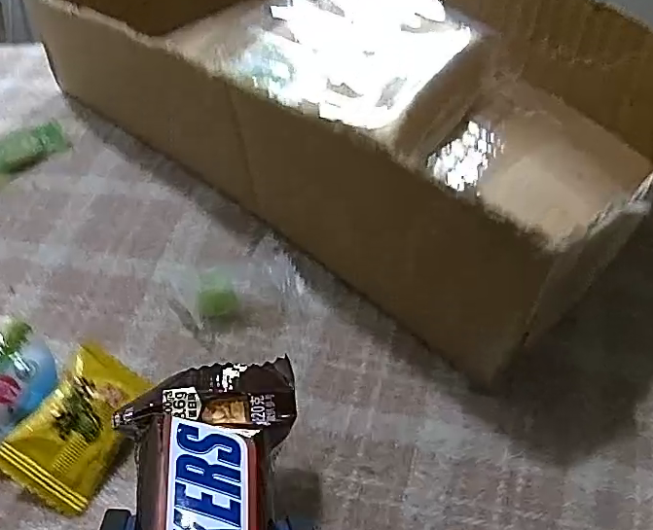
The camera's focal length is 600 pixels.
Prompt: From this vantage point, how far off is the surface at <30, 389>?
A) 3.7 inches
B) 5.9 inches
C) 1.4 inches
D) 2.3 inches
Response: B)

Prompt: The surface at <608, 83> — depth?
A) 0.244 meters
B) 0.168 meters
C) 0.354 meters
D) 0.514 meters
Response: A)

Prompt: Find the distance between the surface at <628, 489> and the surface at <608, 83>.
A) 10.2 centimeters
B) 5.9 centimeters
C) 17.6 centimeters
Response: C)

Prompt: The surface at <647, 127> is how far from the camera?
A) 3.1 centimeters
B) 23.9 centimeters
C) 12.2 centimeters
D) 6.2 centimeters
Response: B)

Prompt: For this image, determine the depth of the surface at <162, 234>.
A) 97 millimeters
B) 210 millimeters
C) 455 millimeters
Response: B)

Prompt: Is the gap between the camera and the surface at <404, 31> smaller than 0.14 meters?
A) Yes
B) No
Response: B)

